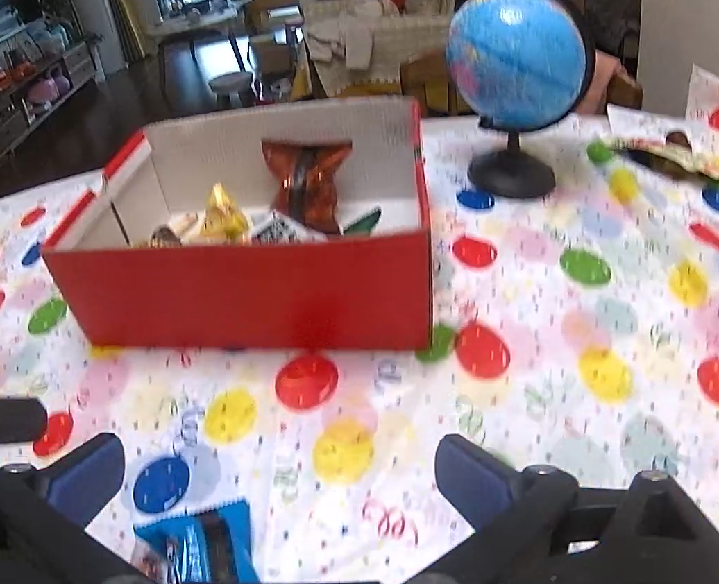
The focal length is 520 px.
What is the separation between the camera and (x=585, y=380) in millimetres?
339

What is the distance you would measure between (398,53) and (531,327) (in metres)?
1.806

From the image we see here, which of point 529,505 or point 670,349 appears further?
point 670,349

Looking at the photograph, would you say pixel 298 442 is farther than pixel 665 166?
No

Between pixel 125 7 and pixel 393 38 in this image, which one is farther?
pixel 125 7

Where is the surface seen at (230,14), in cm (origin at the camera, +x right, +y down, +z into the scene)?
(-84.2, -198.8, 321.6)

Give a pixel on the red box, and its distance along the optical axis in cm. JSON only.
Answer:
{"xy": [252, 291], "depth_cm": 33.7}

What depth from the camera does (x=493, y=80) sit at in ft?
1.405

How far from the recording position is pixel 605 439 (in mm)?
302

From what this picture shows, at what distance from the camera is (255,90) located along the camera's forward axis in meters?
2.801

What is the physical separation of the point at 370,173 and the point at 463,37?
166mm

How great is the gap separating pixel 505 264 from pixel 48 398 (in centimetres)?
40.2

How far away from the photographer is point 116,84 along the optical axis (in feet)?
12.563

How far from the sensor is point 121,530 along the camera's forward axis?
27.5 cm

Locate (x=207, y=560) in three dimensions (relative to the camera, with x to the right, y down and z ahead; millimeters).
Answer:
(-75, 137, 231)

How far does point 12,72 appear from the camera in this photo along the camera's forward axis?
2.894 m

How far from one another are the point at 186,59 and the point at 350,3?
2.171m

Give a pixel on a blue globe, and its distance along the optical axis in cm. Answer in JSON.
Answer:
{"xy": [516, 55], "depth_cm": 40.5}

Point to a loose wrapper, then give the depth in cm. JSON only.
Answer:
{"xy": [226, 544], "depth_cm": 24.4}

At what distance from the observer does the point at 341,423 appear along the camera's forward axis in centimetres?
33.2
